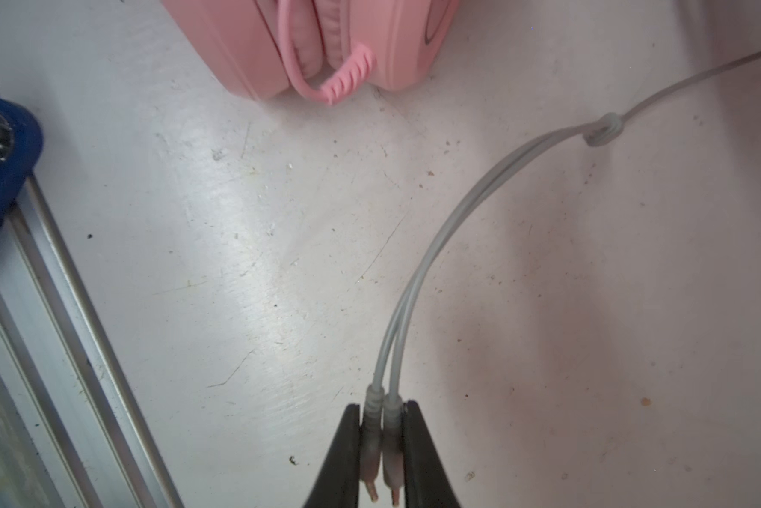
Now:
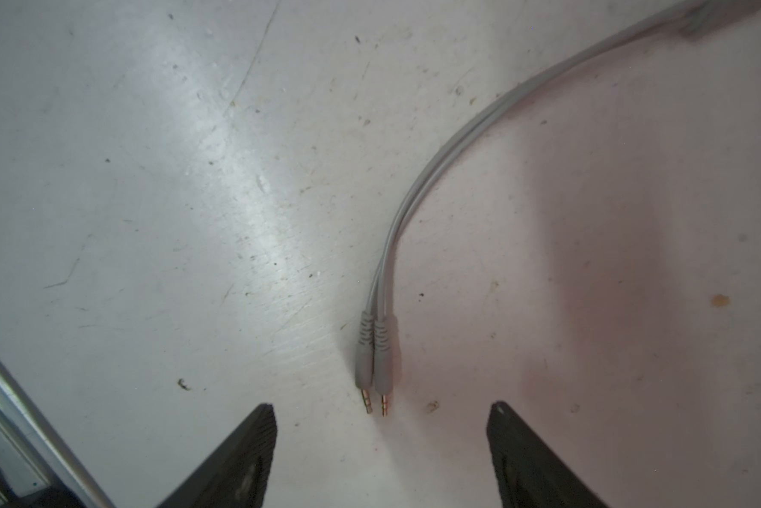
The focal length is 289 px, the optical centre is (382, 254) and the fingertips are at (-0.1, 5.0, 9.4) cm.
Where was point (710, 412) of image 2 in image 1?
[650, 478]
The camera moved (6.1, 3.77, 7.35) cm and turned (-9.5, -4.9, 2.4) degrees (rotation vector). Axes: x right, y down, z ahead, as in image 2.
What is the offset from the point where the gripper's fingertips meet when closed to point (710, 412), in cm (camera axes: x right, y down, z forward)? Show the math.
Same point in image 1: (650, 478)
Lens distortion: small, but non-square pixels can throw off triangulation
Depth by eye ≈ 14.1 cm
Right of the camera ≈ 16.1 cm
Down from the camera ≈ 7.2 cm
Offset = (right, down, depth) − fingertips = (16.1, 7.2, 14.1) − (-0.1, 5.0, 9.4) = (16.2, 2.2, 4.7) cm
Between the fingers? no
